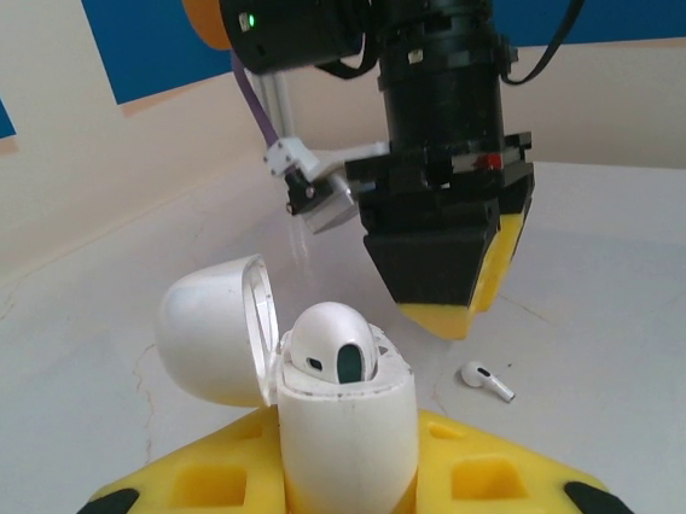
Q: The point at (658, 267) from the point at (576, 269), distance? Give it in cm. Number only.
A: 5.9
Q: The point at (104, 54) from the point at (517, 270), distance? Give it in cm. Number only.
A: 52.2
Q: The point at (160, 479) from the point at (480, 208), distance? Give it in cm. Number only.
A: 16.9
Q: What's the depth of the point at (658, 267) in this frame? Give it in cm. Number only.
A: 35.8
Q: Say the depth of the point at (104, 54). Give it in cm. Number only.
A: 55.8
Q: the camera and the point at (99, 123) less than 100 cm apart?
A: Yes
